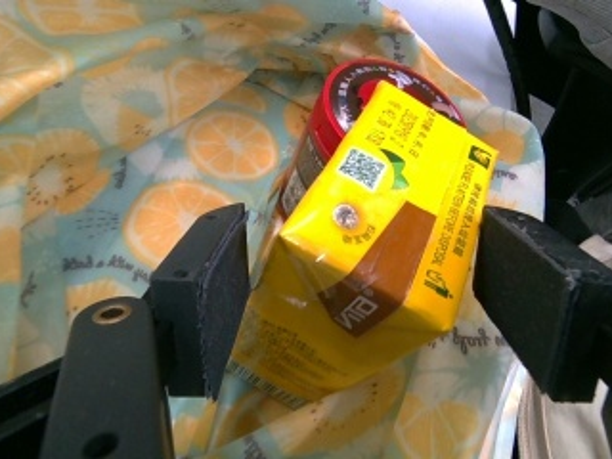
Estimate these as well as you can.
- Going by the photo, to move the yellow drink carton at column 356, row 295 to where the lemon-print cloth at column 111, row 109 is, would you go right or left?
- Left
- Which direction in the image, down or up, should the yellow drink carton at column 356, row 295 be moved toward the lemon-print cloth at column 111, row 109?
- Up
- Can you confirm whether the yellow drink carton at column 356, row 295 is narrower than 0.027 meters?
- No
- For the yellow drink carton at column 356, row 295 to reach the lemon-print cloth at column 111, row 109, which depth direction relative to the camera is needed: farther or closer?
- Farther
